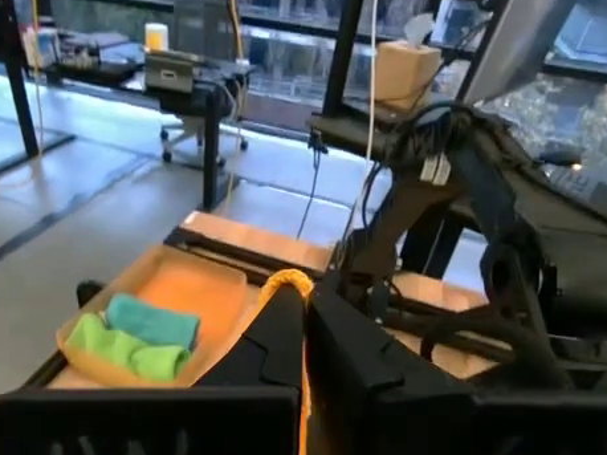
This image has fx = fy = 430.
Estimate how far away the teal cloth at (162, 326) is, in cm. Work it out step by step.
Actual span: about 14.5 cm
Opposite edges: (106, 309), (195, 337)
Apparent span = sqrt((195 - 106)^2 + (337 - 309)^2) = 93 px
Distance = focal length * actual span / apparent span = 430 * 14.5 / 93 = 67.0 cm
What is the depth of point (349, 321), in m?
0.081
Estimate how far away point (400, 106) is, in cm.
120.3
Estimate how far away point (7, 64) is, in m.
2.040
